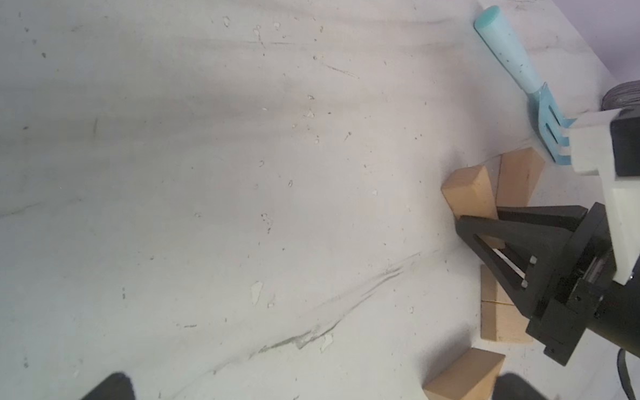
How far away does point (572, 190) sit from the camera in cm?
45.3

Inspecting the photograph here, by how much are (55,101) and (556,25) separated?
1.874 ft

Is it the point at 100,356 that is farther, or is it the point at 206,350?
the point at 206,350

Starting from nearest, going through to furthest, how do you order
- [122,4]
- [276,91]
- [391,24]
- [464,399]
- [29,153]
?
[29,153]
[122,4]
[276,91]
[464,399]
[391,24]

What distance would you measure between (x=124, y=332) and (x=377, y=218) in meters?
0.16

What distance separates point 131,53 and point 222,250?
101 millimetres

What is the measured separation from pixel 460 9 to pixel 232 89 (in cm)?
26.5

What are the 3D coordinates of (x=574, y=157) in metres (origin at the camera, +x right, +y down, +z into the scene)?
(0.152, -0.024, 0.218)

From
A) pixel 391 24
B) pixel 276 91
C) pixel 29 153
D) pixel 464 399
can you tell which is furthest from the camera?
pixel 391 24

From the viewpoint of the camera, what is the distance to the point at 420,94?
0.987 feet

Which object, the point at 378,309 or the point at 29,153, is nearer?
the point at 29,153

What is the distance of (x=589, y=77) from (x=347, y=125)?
1.602ft

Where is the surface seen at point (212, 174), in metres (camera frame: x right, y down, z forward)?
(-0.057, -0.013, 0.192)

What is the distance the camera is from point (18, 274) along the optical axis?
5.61 inches

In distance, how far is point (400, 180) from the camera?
27.5 centimetres

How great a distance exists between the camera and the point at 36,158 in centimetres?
15.0

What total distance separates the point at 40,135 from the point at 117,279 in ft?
0.21

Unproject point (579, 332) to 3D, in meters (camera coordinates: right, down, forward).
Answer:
(0.165, 0.078, 0.234)

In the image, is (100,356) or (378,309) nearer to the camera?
(100,356)

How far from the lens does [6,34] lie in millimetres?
148

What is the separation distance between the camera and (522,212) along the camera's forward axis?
299mm

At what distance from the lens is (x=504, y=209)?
31.1 centimetres

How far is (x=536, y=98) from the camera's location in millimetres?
405
